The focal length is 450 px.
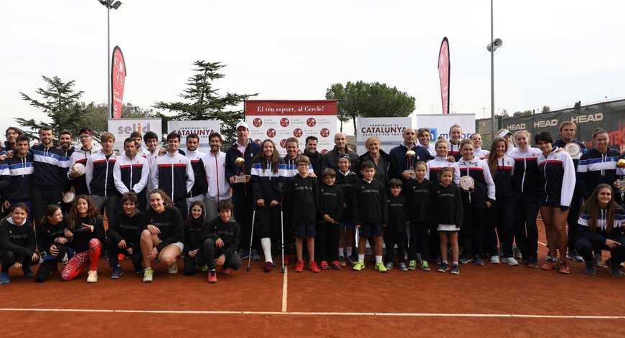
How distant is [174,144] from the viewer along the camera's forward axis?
6999 mm

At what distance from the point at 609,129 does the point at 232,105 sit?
2655cm

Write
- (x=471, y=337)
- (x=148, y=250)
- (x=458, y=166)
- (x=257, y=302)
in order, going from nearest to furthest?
(x=471, y=337) → (x=257, y=302) → (x=148, y=250) → (x=458, y=166)

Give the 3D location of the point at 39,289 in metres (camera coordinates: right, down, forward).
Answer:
(-3.48, 1.53, 5.43)

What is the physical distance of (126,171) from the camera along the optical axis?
22.7 ft

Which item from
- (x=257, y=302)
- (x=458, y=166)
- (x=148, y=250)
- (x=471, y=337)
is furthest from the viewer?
(x=458, y=166)

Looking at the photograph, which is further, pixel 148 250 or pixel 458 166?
pixel 458 166

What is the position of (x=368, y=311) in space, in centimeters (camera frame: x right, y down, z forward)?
(59, 151, 475)

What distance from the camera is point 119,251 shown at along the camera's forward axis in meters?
6.35

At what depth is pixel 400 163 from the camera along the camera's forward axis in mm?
7586

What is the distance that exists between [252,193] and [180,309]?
9.40 feet

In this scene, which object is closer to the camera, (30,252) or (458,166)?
(30,252)

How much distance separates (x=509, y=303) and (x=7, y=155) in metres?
7.50

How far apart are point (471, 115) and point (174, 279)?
28.9ft

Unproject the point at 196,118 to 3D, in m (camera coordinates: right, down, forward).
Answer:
(-9.18, -3.98, 34.94)

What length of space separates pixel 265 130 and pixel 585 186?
22.8 ft

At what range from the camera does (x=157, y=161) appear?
23.3ft

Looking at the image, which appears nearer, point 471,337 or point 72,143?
point 471,337

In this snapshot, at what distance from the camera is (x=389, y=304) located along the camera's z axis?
4.99 meters

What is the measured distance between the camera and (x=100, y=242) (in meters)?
6.16

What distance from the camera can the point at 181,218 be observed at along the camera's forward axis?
635cm

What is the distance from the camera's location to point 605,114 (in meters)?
14.7

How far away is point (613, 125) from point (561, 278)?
33.7ft
